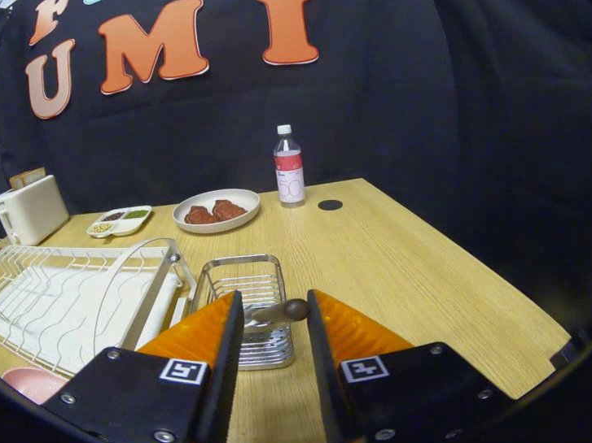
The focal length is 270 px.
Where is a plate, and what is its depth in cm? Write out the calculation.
Pixel: (244, 197)
Edges: (174, 220), (259, 201)
Size in the image = √((259 − 174)² + (220 − 201)²) = 87 px
Actual size ≈ 19.1 cm
Distance = focal length × actual size ÷ size in the image = 270 × 19.1 ÷ 87 = 59.3 cm
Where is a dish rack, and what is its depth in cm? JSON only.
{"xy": [63, 303], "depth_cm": 25.6}
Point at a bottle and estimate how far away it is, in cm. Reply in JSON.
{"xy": [287, 151], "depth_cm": 54.3}
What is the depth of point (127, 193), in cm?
75.1
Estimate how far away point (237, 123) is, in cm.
70.1
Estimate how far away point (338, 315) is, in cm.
10.8
